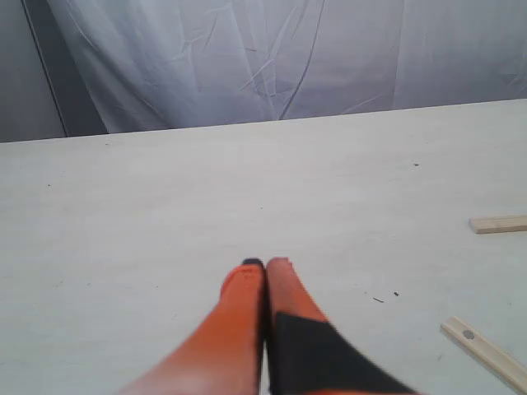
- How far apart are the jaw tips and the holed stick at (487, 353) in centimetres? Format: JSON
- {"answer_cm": 25.1}
